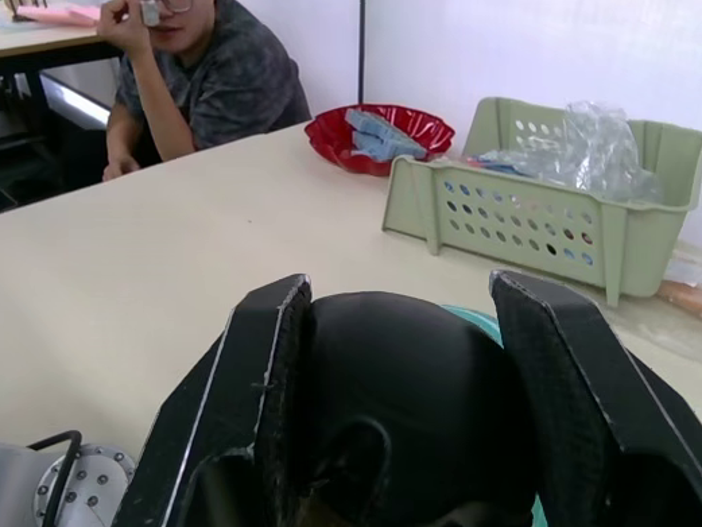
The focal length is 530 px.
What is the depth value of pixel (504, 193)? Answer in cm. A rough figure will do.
56 cm
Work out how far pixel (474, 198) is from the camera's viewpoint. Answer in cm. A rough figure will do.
58 cm
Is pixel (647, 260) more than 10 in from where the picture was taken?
yes
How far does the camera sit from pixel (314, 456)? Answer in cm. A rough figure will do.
7 cm
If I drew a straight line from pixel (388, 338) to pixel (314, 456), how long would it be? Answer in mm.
20 mm
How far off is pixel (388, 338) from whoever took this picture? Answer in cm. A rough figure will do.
8 cm
